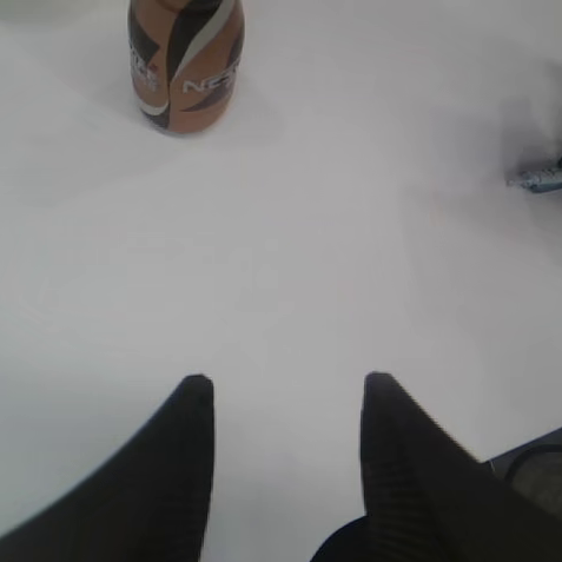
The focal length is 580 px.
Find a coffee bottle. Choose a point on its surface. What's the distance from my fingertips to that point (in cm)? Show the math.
Where the fingertips would meet: pixel (290, 415), depth: about 12.0 cm
Coffee bottle: pixel (185, 60), depth: about 27.5 cm
Ahead = object depth - fingertip depth = 27.5 - 12.0 = 15.5 cm
Right of the fingertips: about -4.6 cm
Down from the fingertips: about -12.7 cm
Straight-line distance = sqrt(ahead^2 + right^2 + down^2) = sqrt(15.5^2 + (-4.6)^2 + (-12.7)^2) = 20.6 cm
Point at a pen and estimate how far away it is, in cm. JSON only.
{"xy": [542, 178], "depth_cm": 38.5}
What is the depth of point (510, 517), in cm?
7.0
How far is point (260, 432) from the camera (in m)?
0.324
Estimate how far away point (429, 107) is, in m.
0.391
